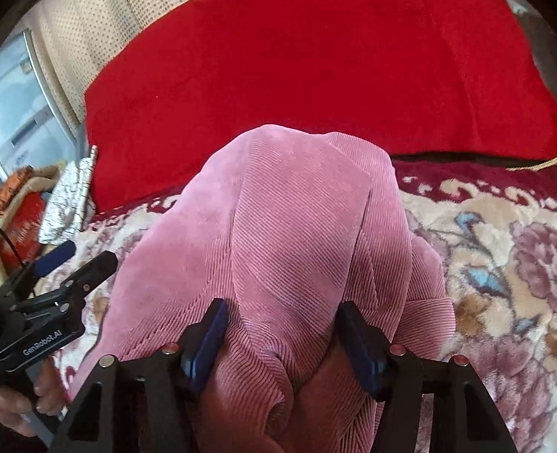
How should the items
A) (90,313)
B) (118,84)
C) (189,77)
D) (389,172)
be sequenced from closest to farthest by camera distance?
(389,172) → (90,313) → (189,77) → (118,84)

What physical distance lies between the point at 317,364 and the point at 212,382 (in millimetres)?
48

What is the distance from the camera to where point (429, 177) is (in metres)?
0.234

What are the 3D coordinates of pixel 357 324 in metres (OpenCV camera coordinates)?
(0.033, 0.041, 0.086)

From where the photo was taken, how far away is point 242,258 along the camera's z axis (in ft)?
0.389

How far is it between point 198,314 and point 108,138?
0.725 m

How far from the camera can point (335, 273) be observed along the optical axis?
0.111 meters

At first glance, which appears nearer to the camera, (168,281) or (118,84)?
(168,281)

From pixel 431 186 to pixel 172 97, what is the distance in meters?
0.517

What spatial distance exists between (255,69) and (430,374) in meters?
0.456

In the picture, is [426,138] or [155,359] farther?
[426,138]

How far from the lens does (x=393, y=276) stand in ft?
0.365

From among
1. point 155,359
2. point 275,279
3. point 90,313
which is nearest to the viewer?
point 155,359

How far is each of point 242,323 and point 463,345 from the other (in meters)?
0.148

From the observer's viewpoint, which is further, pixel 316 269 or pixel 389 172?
pixel 389 172

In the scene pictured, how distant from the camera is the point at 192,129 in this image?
1.363ft

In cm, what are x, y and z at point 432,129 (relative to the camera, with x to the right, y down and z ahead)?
(22.5, -14.8, 26.0)

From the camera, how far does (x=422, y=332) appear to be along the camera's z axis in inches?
3.70

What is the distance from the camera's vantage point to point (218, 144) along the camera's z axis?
403mm

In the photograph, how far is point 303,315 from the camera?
0.101 m

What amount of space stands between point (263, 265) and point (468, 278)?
163 mm

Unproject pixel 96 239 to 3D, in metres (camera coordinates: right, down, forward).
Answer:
(-0.431, 0.022, 0.417)

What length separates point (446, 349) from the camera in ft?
0.347
